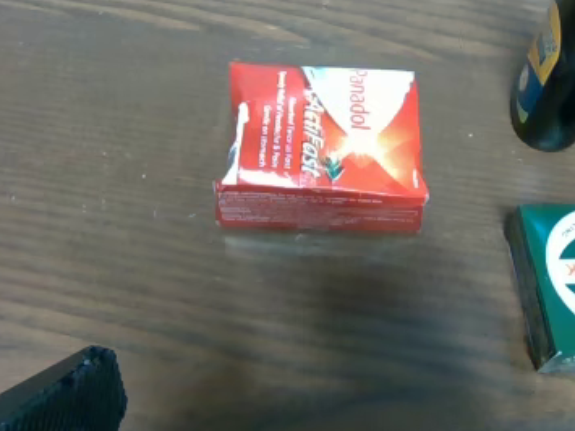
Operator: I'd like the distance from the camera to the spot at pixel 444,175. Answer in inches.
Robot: Approximately 9.6 inches
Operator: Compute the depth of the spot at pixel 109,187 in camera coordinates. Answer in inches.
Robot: Approximately 9.7 inches
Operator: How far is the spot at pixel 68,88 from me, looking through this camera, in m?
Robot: Approximately 0.279 meters
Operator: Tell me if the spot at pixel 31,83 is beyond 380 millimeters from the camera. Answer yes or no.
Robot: No
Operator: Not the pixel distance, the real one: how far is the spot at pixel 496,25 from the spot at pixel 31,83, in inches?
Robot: Approximately 10.3 inches
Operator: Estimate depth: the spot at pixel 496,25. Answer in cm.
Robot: Approximately 30.0 centimeters
